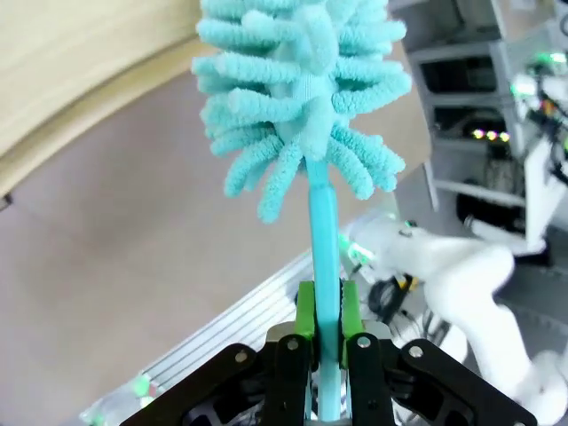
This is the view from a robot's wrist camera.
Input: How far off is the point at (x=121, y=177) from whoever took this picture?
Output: roughly 17.2 in
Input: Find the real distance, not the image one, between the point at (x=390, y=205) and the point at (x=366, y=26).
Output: roughly 30.9 in
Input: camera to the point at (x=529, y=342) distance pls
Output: roughly 83.2 in
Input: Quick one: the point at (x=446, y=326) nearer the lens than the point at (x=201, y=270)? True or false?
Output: false
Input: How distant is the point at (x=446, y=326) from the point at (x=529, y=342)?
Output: roughly 80.2 in
